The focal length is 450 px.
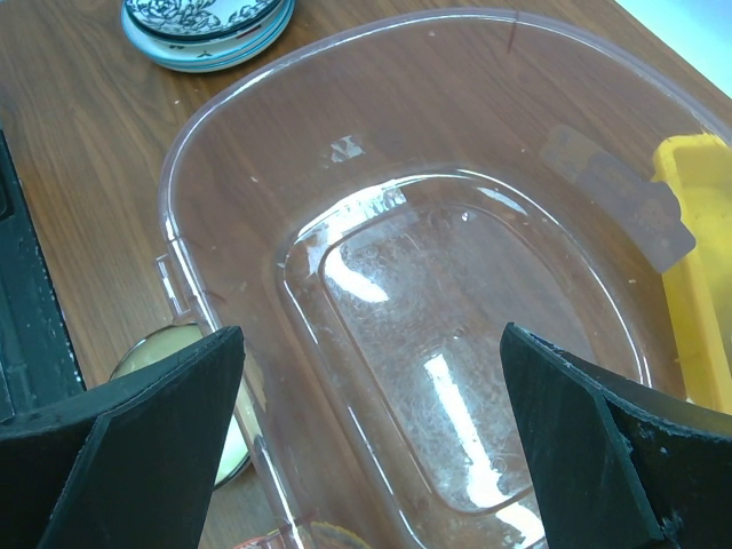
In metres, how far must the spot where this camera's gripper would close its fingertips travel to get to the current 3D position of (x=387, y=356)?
0.252

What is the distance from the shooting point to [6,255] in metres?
0.459

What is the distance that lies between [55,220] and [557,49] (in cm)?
50.6

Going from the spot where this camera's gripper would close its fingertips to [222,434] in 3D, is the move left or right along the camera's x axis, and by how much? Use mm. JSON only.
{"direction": "left", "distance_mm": 43}

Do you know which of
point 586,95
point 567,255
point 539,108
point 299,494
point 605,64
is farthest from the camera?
point 567,255

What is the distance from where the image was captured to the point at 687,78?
479mm

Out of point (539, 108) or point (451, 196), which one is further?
point (451, 196)

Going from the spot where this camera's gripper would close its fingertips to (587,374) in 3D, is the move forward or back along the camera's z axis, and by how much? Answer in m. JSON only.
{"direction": "back", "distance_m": 0.052}

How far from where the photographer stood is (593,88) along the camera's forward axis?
12.58 inches

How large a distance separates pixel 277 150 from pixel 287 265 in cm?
11.4

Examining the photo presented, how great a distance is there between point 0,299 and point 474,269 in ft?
1.524

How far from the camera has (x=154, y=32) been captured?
50.1cm

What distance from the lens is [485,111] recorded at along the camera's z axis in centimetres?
38.4

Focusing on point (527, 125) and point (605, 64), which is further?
point (527, 125)

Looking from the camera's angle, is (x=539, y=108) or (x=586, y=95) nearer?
(x=586, y=95)

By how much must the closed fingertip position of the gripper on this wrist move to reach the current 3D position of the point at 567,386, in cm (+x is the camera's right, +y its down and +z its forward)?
(4.4, 0.5, -5.1)

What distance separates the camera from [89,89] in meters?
0.537

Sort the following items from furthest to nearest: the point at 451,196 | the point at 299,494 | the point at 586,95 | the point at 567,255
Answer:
1. the point at 451,196
2. the point at 567,255
3. the point at 586,95
4. the point at 299,494

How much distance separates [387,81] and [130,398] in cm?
32.9

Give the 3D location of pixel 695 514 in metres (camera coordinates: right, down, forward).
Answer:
(0.045, 0.032, 0.062)

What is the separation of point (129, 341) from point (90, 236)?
5.11 inches

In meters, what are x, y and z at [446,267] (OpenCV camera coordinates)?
(0.067, -0.014, 0.420)

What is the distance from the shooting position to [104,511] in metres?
0.074

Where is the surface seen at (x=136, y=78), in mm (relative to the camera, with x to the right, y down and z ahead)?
(-288, -245, 537)

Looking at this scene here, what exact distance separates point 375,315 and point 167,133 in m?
0.321

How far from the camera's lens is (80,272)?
0.450 meters

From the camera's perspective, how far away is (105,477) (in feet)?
0.242
